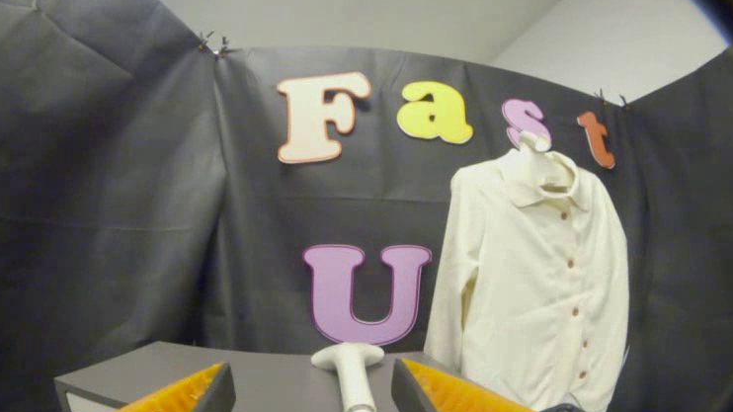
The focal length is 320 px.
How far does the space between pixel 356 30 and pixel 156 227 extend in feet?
7.137

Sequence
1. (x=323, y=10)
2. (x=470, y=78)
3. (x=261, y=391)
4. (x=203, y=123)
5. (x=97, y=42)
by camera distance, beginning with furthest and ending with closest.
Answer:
(x=323, y=10) → (x=470, y=78) → (x=203, y=123) → (x=97, y=42) → (x=261, y=391)

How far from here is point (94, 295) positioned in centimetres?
38.6

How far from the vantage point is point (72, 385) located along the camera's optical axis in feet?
0.616

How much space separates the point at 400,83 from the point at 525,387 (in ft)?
3.204

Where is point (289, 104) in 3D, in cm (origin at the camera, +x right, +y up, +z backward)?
(-21.0, 34.1, -87.5)

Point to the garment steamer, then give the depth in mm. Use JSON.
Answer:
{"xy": [356, 382], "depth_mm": 309}

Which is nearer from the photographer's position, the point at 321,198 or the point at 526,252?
the point at 526,252

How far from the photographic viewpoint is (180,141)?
671 mm

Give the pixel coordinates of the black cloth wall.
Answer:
(24, 209)

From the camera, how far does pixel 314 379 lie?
398 millimetres

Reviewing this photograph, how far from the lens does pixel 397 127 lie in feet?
2.983

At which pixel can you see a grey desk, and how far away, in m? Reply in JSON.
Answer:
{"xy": [261, 392], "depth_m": 0.329}

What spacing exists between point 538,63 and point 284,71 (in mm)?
2024

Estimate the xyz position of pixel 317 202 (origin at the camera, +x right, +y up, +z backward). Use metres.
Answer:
(-0.123, 0.012, -0.811)

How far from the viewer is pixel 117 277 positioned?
44.0 centimetres

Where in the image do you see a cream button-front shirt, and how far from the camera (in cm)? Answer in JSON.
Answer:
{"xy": [535, 284], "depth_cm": 47.6}

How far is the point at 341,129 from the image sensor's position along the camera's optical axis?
0.868m

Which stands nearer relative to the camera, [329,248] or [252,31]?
[329,248]

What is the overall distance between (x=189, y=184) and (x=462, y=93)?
893 mm

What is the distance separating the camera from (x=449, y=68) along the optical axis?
104.6 cm
